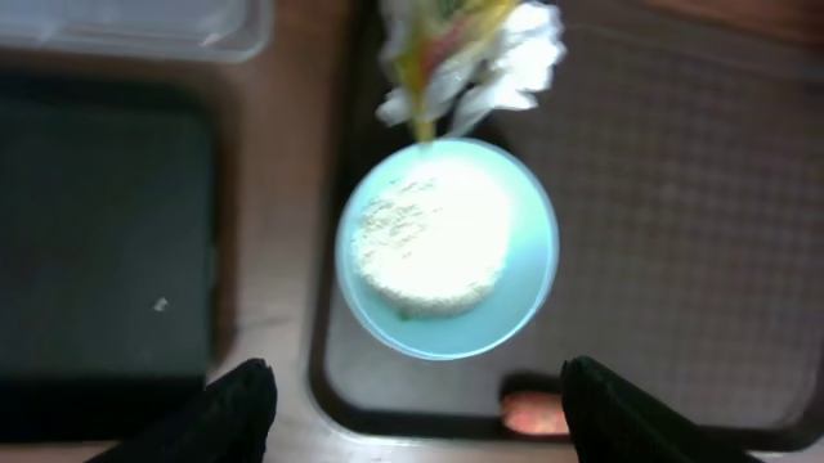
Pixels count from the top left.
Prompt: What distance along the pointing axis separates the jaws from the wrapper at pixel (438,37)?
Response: That'd be 171 mm.

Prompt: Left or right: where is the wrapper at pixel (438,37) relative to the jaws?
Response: The answer is right.

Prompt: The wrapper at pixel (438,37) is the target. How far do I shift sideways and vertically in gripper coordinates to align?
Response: It's 12 mm to the right and 68 mm up.

